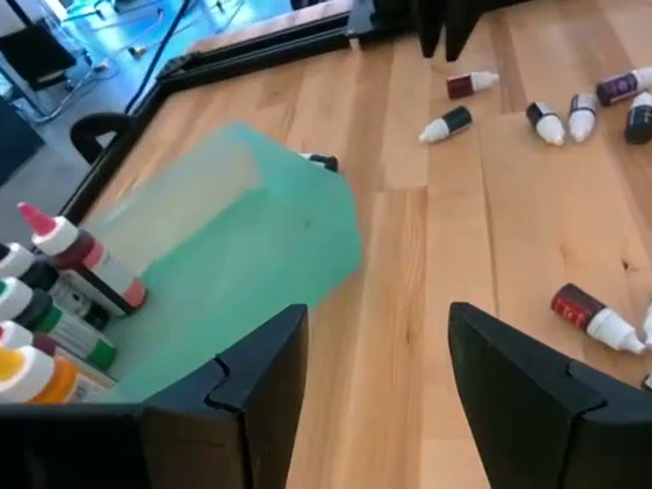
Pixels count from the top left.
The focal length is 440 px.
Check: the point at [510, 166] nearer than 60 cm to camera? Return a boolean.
true
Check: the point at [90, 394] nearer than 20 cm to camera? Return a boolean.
false
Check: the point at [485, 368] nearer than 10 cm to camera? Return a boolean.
true
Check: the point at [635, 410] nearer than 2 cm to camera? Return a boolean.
false
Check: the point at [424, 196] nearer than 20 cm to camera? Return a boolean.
false
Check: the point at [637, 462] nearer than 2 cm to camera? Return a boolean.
false
